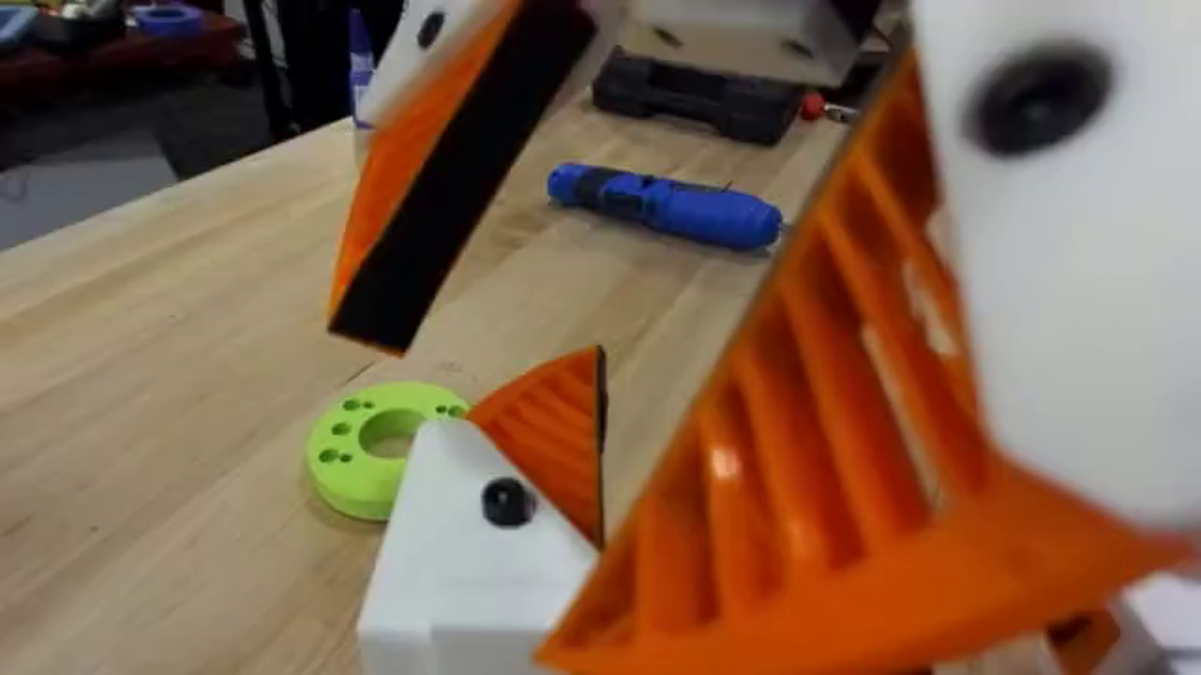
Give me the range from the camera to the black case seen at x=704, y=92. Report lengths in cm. 78.2 cm.
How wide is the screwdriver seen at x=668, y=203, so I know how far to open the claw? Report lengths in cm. 4.7 cm.
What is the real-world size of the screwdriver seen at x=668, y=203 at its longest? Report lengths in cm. 20.5 cm.
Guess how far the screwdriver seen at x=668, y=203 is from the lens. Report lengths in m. 0.573 m.
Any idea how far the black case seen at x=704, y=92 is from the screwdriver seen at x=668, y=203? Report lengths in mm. 276 mm.
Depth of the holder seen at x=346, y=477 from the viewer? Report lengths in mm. 341 mm.
